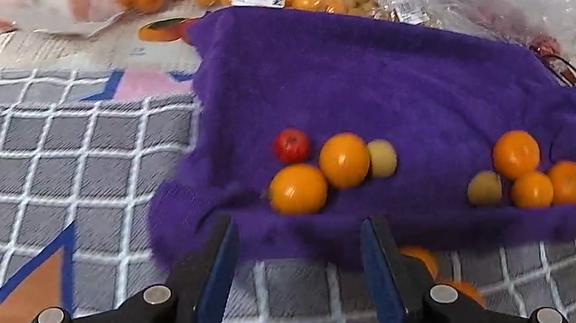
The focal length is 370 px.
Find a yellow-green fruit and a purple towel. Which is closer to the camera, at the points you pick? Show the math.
Yellow-green fruit: at (383, 158), depth ≈ 24.0 cm
Purple towel: at (365, 77), depth ≈ 32.1 cm
Depths: 24.0 < 32.1
Closer to the camera: yellow-green fruit
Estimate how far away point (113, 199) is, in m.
0.213
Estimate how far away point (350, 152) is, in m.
0.226
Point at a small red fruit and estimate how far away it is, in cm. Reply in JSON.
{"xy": [292, 143], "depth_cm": 23.8}
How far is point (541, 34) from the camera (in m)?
0.407
